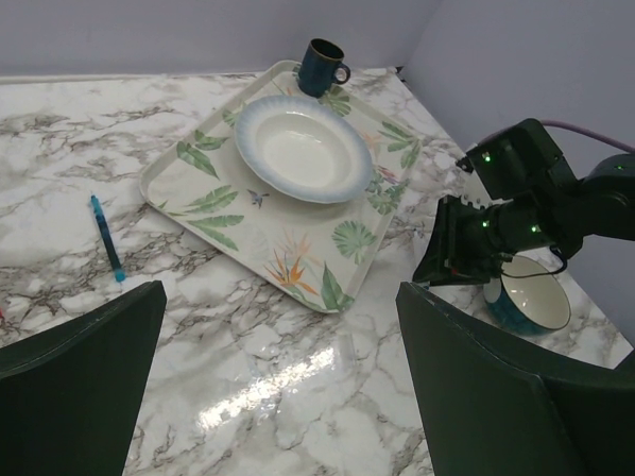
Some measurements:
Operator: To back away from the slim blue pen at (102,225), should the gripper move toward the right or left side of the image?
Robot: right
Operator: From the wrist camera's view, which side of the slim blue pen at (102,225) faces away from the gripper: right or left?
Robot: left
